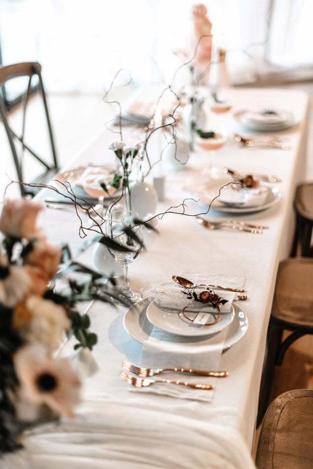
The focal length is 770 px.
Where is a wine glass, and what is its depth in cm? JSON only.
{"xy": [127, 245], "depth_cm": 166.0}
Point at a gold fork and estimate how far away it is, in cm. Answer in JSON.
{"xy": [157, 371], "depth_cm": 147.6}
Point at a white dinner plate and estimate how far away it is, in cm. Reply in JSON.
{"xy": [146, 327], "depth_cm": 158.3}
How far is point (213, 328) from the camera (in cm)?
155.1
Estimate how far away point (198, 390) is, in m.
1.441
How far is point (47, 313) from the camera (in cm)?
116.2
